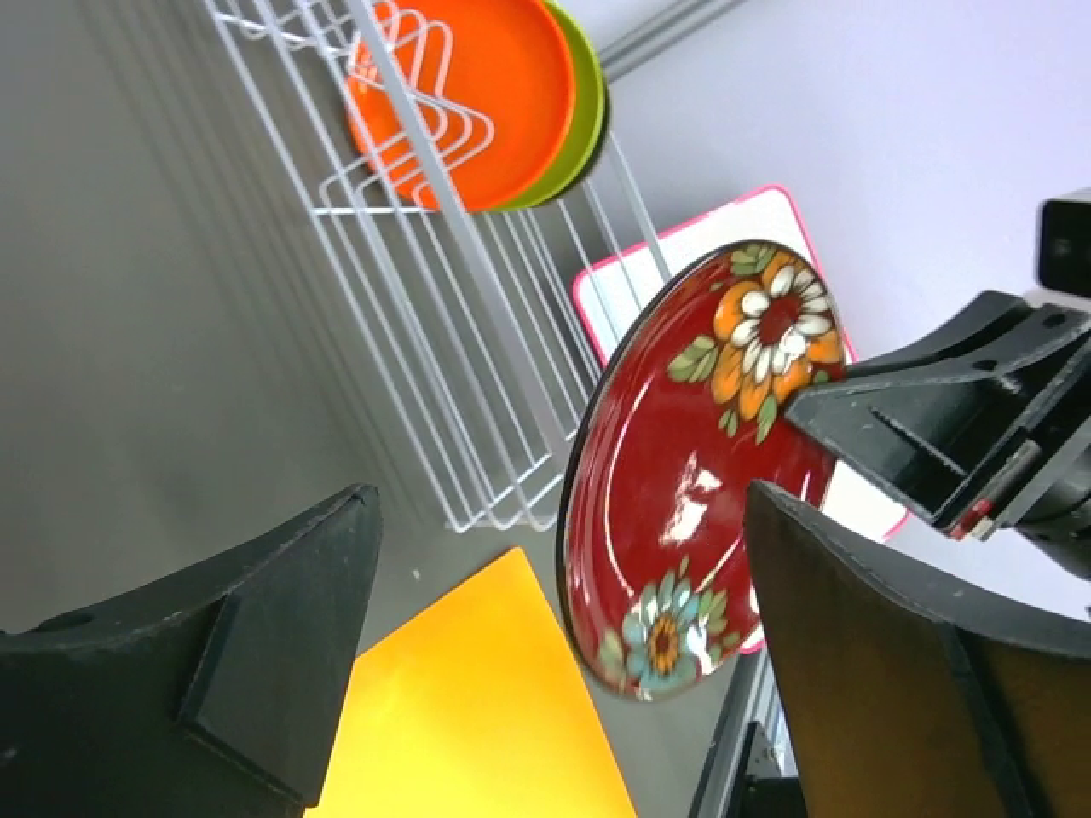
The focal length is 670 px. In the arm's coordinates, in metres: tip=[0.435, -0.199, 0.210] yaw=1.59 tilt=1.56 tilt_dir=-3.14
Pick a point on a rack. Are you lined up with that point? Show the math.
Rack: pixel (462, 341)
Spot straight below the gripper: (137, 657)
Gap right in the picture ≈ 0.129 m
Gap up in the picture ≈ 0.259 m
Picture right, in the arm's axes = (cos(yaw), sin(yaw)) = (cos(1.59), sin(1.59)) = (-0.019, 1.000)
Picture up, in the arm's axes = (-sin(yaw), cos(yaw)) = (-1.000, -0.019)
Move = gap right × picture right + gap up × picture up = 0.129 × (-0.019, 1.000) + 0.259 × (-1.000, -0.019) = (-0.261, 0.124) m
Target = tip + move = (0.435, -0.199) + (-0.261, 0.124) = (0.174, -0.075) m
Length of the move = √((-0.261)² + 0.124²) = 0.289 m
Lined up (within 0.02 m)? 0.289 ≥ 0.02, so no
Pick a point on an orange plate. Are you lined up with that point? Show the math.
Orange plate: pixel (462, 87)
Spot straight below the gripper: (137, 657)
Gap right in the picture ≈ 0.022 m
Gap up in the picture ≈ 0.355 m
Picture right, in the arm's axes = (cos(yaw), sin(yaw)) = (cos(1.59), sin(1.59)) = (-0.019, 1.000)
Picture up, in the arm's axes = (-sin(yaw), cos(yaw)) = (-1.000, -0.019)
Move = gap right × picture right + gap up × picture up = 0.022 × (-0.019, 1.000) + 0.355 × (-1.000, -0.019) = (-0.355, 0.015) m
Target = tip + move = (0.435, -0.199) + (-0.355, 0.015) = (0.080, -0.184) m
Length of the move = √((-0.355)² + 0.015²) = 0.355 m
Lined up (within 0.02 m)? 0.355 ≥ 0.02, so no
